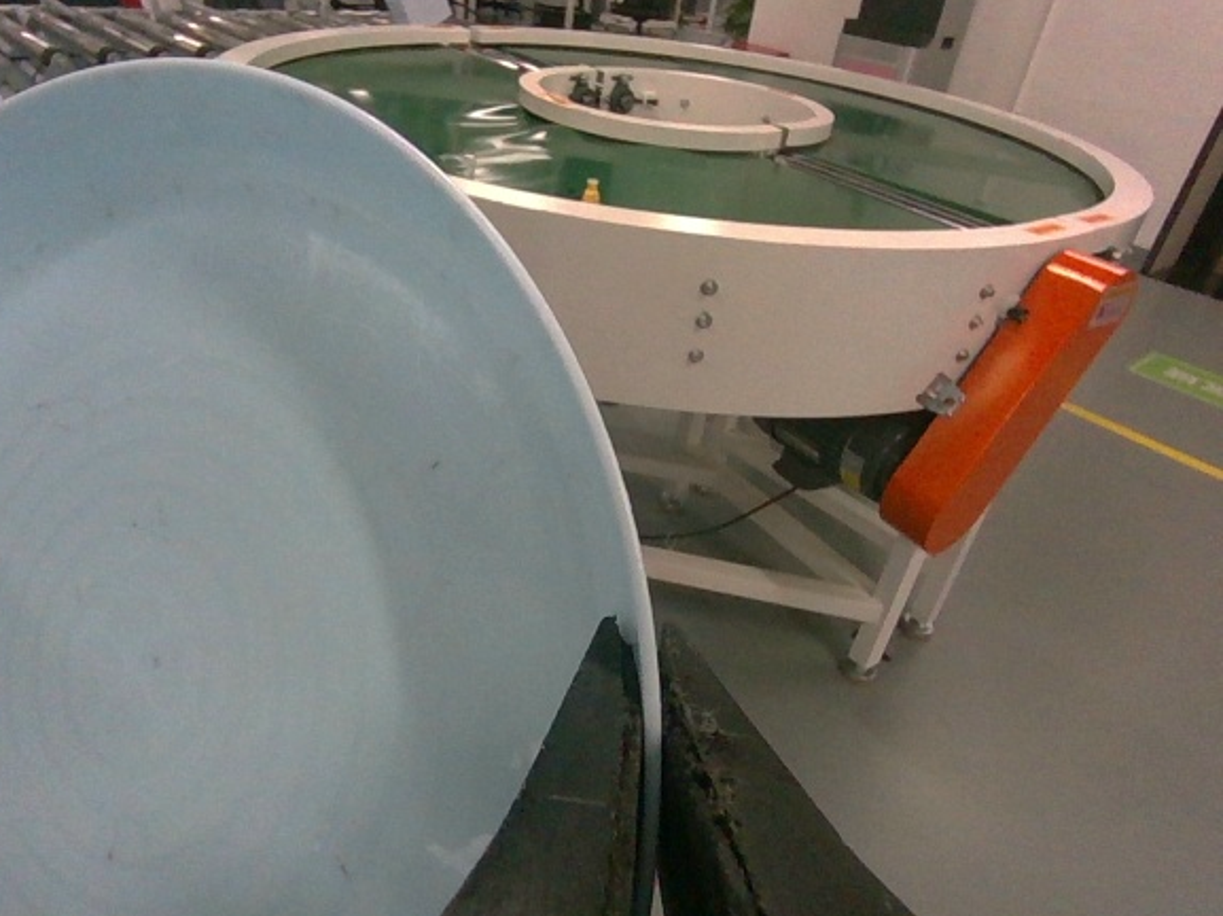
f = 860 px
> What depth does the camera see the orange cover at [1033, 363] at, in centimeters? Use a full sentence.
Seen from the camera, the orange cover at [1033, 363] lies at a depth of 109.6 centimeters.
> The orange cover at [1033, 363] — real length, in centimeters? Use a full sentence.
The longest side of the orange cover at [1033, 363] is approximately 43.3 centimeters.
